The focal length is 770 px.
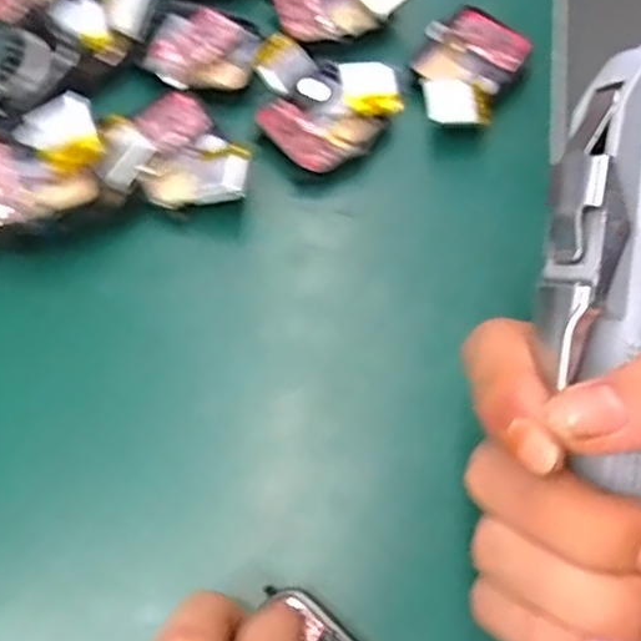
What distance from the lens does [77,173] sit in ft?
0.843

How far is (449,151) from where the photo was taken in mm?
287

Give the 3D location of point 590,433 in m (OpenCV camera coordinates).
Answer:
(0.058, 0.024, 0.163)

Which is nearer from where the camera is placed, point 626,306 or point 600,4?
point 626,306

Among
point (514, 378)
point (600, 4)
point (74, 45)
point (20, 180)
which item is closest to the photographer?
point (514, 378)

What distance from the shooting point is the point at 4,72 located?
0.938ft

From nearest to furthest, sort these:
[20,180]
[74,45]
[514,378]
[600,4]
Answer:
1. [514,378]
2. [20,180]
3. [74,45]
4. [600,4]

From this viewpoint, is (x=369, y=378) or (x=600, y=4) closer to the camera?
(x=369, y=378)

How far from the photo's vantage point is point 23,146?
0.853 feet

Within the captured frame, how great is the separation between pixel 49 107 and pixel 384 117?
0.380ft

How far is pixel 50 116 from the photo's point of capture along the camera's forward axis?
0.256 metres

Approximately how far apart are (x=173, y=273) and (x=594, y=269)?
6.37 inches

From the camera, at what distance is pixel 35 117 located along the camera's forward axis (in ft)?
0.845

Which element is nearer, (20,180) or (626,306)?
(626,306)

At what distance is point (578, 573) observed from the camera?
6.80 inches

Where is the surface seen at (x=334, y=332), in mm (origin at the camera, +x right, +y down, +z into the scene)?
(6, 4, 291)

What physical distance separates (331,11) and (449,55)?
0.166 ft

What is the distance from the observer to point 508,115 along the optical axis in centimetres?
29.7

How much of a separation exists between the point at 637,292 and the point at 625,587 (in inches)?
2.60

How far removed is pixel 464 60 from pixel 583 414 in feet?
0.601

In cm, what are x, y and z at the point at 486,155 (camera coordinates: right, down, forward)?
(6.4, -6.4, 29.0)

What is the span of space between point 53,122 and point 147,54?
0.056 m

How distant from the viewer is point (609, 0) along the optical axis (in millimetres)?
1256
